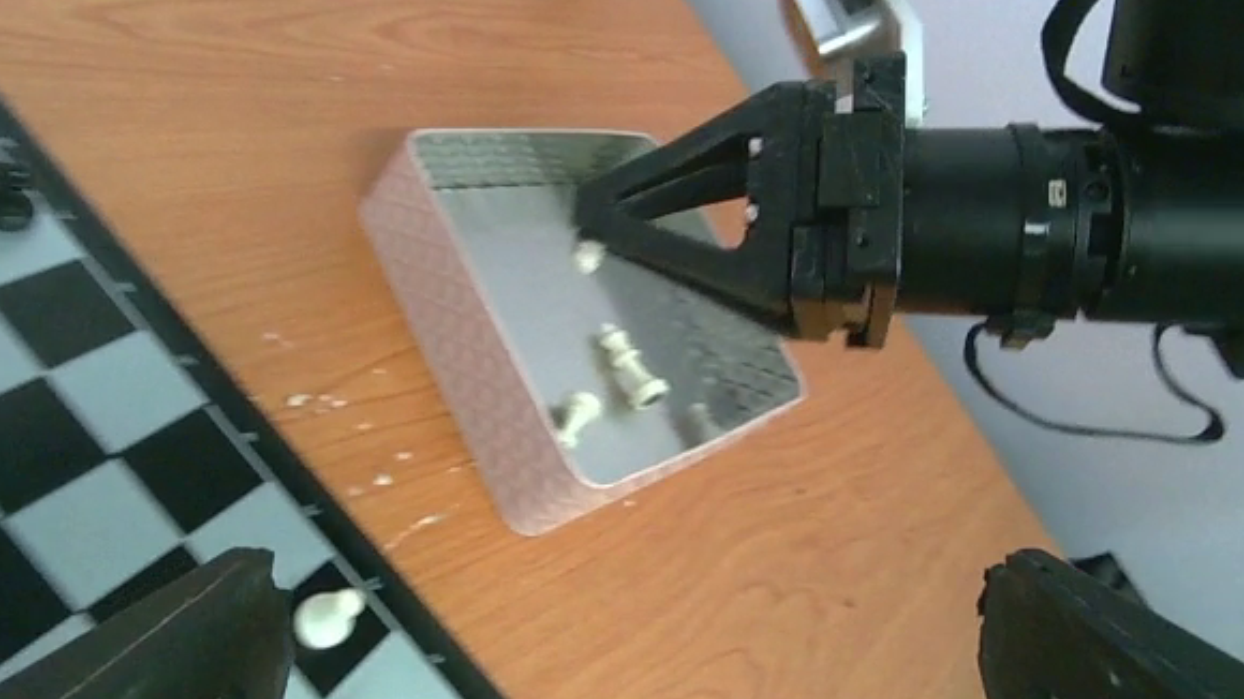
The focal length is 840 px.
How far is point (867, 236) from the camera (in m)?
0.209
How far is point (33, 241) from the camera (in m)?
0.264
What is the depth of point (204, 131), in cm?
34.7
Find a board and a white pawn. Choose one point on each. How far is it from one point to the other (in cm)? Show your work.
Board: at (112, 459), depth ≈ 24.4 cm
White pawn: at (322, 620), depth ≈ 24.9 cm
Offset in the image plane ≈ 7.8 cm
Depth offset = 24.9 - 24.4 = 0.5 cm
Straight-line distance = sqrt(offset in the image plane^2 + depth offset^2) = sqrt(7.8^2 + 0.5^2) = 7.8 cm
